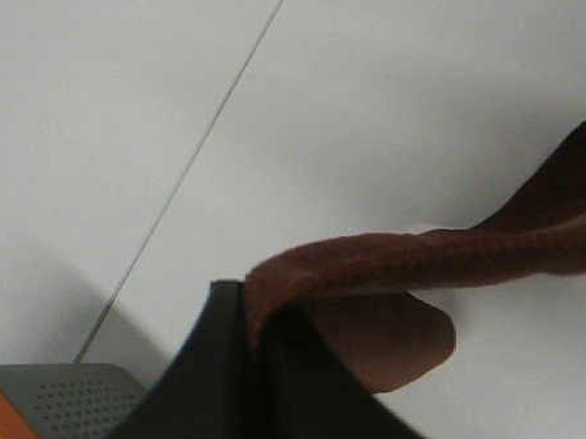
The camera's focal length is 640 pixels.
depth to the spot at x=574, y=373: 431 mm.
camera range gap the spot at x=61, y=65 over the spot at x=541, y=331: 237 mm.
the spot at x=530, y=174 camera depth: 459 mm.
